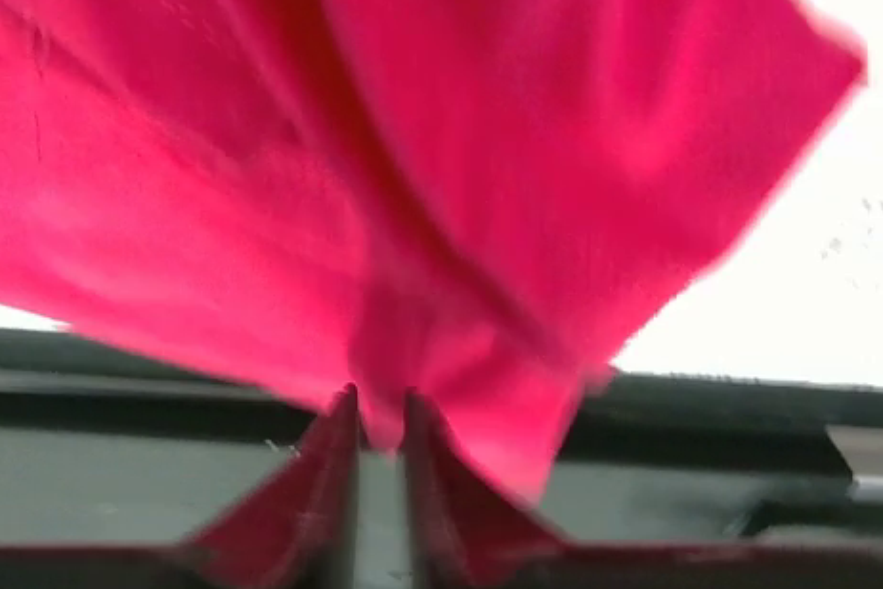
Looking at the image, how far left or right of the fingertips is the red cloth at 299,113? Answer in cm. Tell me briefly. It's 0.9 cm to the left.
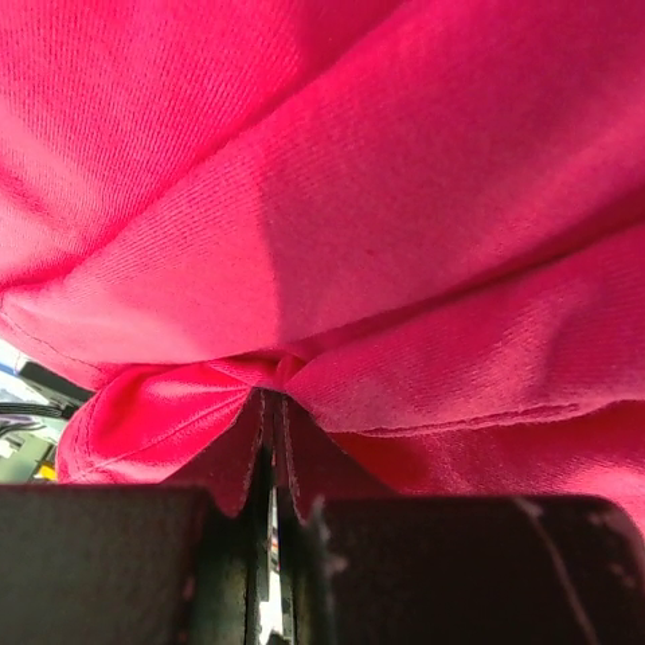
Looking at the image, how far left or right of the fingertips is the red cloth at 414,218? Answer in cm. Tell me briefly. It's 2.5 cm to the right.
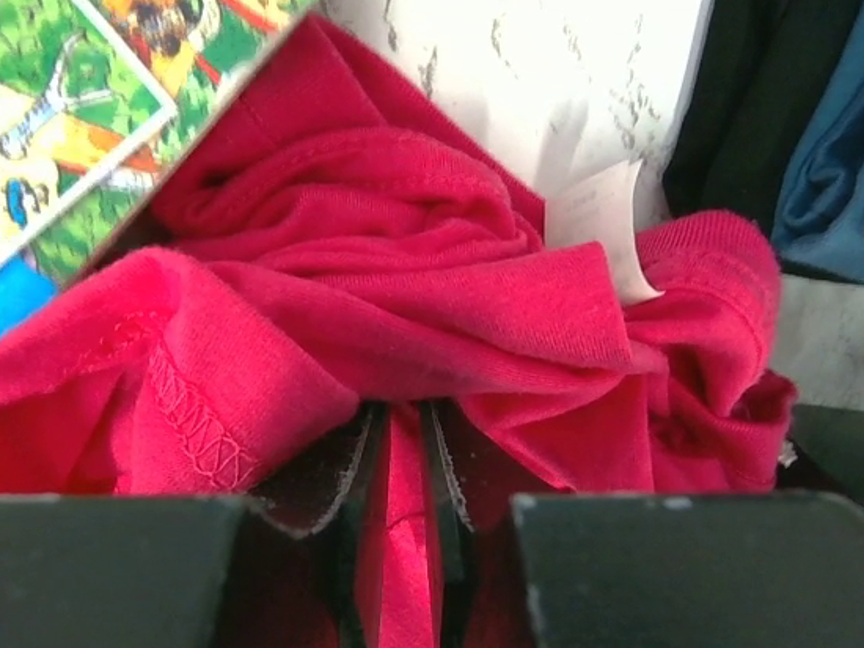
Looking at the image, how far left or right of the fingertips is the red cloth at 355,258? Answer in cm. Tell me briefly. It's 0.8 cm to the left.
